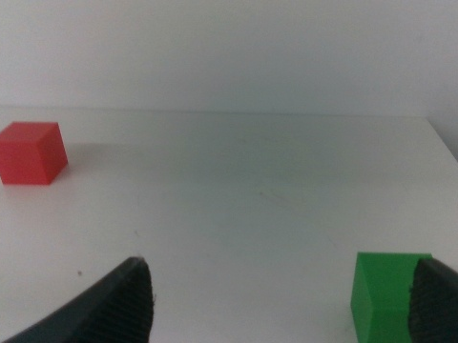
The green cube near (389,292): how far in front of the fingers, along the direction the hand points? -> I'd say 0.115 meters.
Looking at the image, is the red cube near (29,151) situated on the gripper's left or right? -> Confirmed: left.
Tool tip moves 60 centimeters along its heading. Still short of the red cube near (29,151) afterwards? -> no
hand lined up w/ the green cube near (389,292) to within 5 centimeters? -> no
